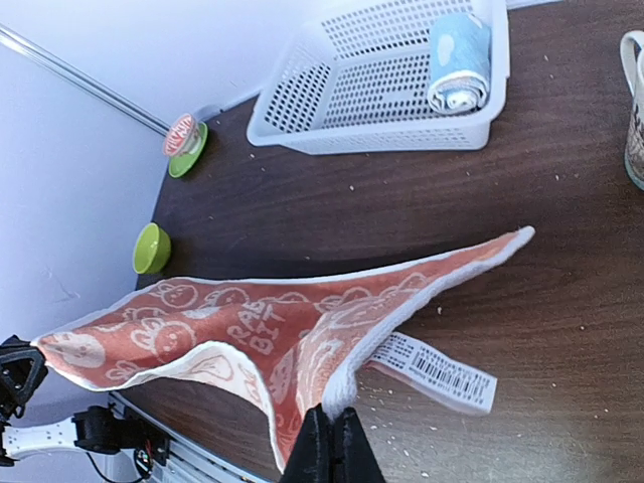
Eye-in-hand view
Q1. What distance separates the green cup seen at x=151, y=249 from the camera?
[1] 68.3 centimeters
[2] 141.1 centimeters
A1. [1]

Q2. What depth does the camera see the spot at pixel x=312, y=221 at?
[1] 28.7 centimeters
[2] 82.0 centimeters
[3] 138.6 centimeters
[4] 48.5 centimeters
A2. [4]

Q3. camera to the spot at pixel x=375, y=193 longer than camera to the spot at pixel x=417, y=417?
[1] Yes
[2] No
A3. [1]

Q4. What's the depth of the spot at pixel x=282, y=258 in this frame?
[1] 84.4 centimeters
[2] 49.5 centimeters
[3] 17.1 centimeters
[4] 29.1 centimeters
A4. [2]

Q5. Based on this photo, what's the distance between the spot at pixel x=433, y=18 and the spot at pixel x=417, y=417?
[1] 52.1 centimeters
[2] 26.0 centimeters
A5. [1]

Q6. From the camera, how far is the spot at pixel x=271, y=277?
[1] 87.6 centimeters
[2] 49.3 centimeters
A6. [2]

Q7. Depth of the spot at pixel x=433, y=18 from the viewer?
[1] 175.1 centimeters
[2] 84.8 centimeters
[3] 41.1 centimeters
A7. [3]

